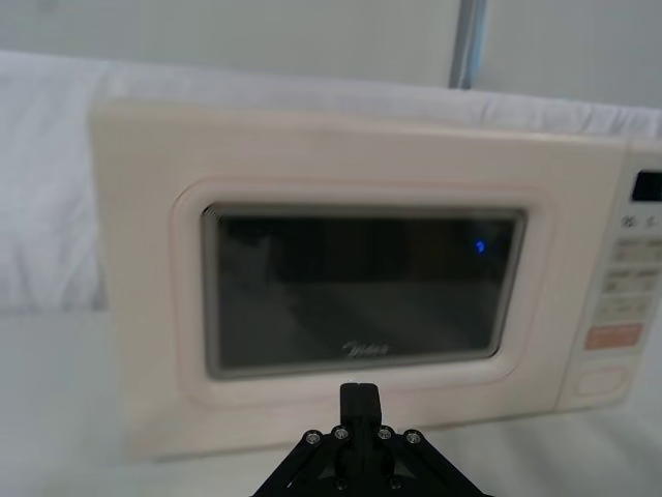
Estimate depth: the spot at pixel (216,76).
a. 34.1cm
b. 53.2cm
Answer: b
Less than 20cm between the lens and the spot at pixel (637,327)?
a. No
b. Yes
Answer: a
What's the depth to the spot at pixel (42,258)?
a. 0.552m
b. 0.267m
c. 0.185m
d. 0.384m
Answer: a
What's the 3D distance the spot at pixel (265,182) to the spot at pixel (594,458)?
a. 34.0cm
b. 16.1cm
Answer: a
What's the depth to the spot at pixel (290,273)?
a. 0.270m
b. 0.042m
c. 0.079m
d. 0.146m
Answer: a
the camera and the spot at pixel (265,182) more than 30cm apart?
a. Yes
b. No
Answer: b
